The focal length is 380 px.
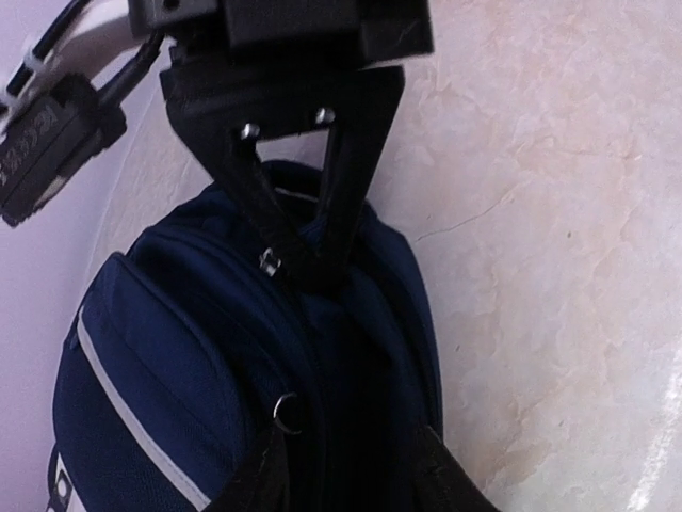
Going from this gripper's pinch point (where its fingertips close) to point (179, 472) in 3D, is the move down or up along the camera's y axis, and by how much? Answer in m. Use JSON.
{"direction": "down", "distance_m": 0.028}

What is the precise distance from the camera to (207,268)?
15.3 centimetres

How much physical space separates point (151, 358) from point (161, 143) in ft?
1.28

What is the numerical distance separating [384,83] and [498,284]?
120 mm

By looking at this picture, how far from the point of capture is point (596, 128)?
0.16 metres

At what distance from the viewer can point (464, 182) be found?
202mm

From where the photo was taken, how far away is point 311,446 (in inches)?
4.80

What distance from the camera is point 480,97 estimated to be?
0.21 metres

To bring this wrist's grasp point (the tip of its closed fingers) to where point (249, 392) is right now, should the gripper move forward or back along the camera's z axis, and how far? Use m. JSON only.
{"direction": "forward", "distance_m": 0.027}

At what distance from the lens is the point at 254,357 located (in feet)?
0.42

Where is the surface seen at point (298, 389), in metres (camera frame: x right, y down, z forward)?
(-0.015, 0.047, 0.126)

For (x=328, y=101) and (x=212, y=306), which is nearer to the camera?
(x=328, y=101)

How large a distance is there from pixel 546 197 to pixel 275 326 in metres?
0.15

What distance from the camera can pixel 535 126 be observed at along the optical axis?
185 millimetres

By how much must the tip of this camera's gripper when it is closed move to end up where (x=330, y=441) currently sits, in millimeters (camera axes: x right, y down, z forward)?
(-5, 17, 34)

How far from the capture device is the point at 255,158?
0.11 meters

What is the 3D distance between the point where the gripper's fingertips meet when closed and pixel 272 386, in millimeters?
39

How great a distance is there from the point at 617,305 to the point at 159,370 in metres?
0.20

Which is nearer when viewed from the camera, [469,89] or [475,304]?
[475,304]

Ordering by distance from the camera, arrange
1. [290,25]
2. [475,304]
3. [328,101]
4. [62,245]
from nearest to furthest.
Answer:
[290,25]
[328,101]
[475,304]
[62,245]

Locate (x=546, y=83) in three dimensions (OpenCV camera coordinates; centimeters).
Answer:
(12.2, -10.3, 18.5)

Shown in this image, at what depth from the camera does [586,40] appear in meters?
0.17

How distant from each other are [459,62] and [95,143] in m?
0.22

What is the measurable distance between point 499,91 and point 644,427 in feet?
0.66

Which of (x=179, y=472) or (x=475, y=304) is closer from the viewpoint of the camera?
(x=179, y=472)

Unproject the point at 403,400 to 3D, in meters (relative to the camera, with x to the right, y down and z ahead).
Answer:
(0.024, 0.057, 0.141)

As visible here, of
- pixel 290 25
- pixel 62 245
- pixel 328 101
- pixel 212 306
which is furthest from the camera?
pixel 62 245
